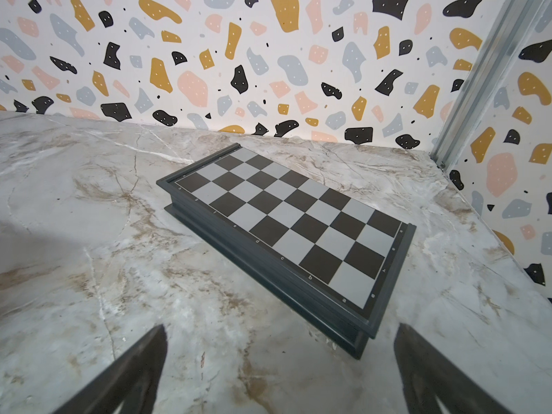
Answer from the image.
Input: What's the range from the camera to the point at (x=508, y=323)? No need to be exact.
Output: Around 20 cm.
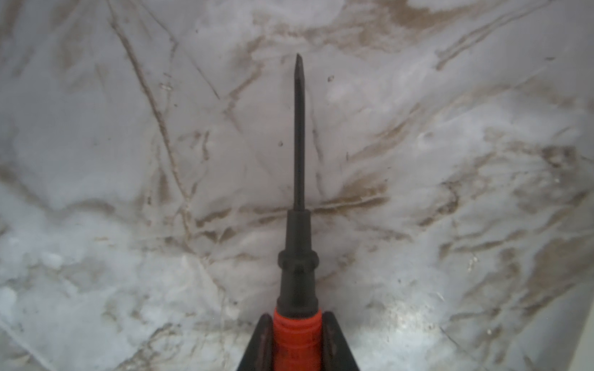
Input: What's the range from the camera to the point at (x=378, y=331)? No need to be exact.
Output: Around 10 cm.
